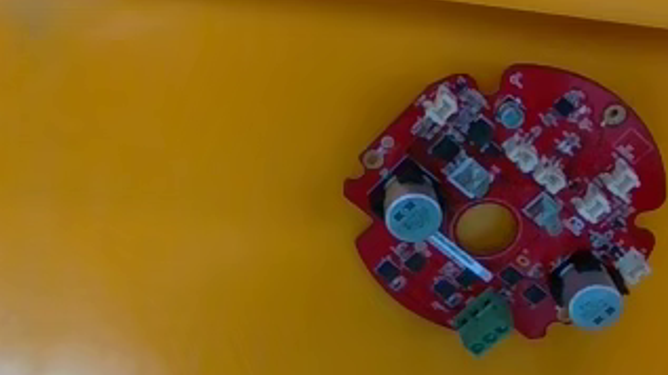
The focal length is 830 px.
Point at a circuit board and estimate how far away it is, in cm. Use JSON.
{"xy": [565, 163], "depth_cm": 24.0}
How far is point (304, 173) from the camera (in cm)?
25.5
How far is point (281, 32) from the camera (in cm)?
24.0
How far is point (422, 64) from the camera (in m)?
0.244
